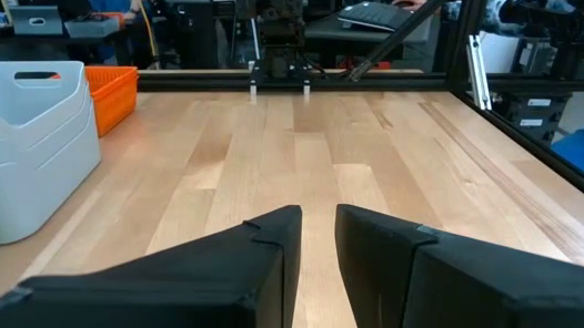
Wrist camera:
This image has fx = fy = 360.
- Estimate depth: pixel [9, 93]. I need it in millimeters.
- Looks like 447 millimeters.
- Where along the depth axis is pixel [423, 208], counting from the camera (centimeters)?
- Looks like 39.1 centimeters.
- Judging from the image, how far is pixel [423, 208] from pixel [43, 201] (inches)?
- 15.4 inches
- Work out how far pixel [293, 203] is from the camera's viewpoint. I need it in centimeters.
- Its depth is about 39.4 centimeters.
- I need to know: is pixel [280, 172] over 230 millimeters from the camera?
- Yes.
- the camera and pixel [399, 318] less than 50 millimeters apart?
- No.
